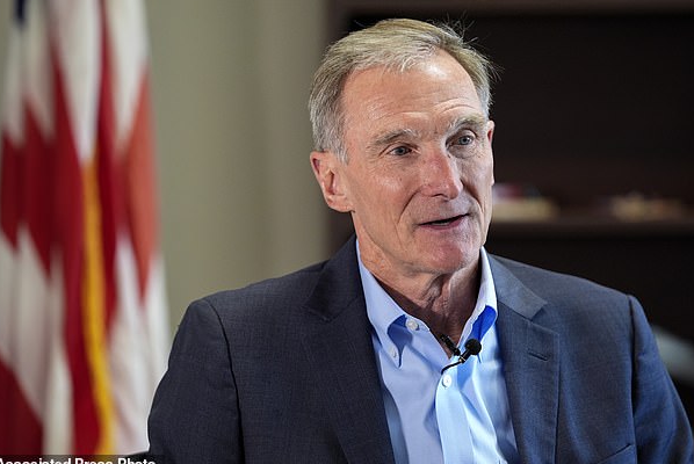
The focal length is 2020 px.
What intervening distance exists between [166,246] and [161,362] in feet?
2.96

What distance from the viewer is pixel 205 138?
6.14 m

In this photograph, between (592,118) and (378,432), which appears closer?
(378,432)

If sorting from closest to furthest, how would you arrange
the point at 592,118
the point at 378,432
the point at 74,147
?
the point at 378,432 → the point at 74,147 → the point at 592,118

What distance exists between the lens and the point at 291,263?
6.24 meters

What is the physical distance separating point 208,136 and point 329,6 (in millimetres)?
656

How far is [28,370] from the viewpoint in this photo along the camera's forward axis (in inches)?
206

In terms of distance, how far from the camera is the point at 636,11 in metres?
5.80

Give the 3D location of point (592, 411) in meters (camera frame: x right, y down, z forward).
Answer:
(0.39, 0.29, 3.24)

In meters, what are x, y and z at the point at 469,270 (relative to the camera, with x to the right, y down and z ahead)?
(0.20, 0.06, 3.34)

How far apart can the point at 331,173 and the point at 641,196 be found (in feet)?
9.72

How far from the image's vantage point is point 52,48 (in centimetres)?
527

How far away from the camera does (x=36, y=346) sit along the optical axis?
526 cm

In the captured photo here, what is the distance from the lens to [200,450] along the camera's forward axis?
121 inches

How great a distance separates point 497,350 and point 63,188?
2.13m

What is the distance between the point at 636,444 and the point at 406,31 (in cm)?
77

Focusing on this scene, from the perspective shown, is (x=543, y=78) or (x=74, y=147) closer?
(x=74, y=147)

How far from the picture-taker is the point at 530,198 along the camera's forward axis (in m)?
5.97

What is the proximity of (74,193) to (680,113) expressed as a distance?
2.06 meters

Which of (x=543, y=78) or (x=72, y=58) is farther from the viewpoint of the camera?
(x=543, y=78)

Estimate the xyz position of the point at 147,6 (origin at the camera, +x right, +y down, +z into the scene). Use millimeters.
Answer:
(-599, -679, 6079)

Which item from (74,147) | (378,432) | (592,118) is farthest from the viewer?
(592,118)

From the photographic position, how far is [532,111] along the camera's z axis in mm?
6266
